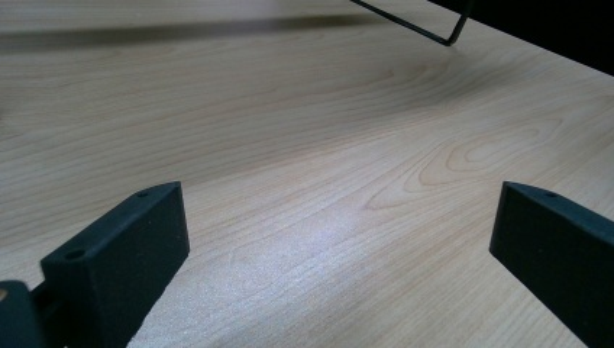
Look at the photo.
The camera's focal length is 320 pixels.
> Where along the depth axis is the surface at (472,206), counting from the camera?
24 centimetres.
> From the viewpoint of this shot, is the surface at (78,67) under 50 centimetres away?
Yep.
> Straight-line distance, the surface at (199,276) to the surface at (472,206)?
20 centimetres.
